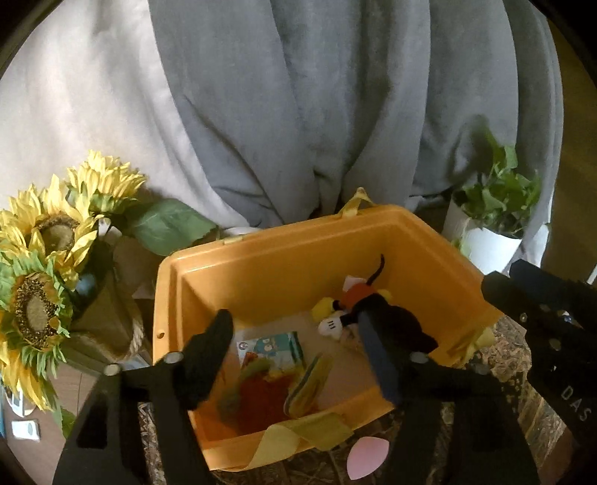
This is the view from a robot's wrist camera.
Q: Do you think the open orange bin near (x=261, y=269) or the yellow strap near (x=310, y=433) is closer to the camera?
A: yellow strap
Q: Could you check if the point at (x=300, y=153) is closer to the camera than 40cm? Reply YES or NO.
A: YES
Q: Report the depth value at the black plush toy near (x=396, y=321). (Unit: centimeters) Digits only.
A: 21.4
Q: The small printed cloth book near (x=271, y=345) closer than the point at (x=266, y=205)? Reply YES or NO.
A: YES
